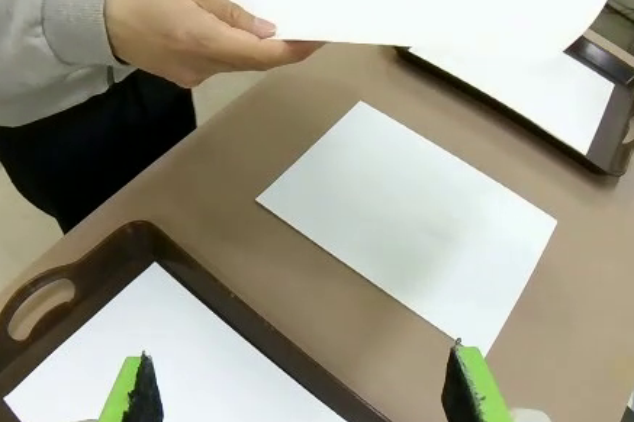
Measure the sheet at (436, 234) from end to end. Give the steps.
Real span ≈ 29.4 cm
Edges: (307, 151), (521, 289)
Span in the image = √((521 - 307)² + (289 - 151)²) = 255 px
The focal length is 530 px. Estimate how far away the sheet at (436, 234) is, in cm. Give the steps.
Depth = focal length × real span / span in the image = 530 × 29.4 / 255 = 61.1 cm
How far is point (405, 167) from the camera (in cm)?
61.7
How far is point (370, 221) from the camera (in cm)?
57.2
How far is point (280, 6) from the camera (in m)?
0.348
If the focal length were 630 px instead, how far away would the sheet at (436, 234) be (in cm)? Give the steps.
Depth = focal length × real span / span in the image = 630 × 29.4 / 255 = 72.6 cm
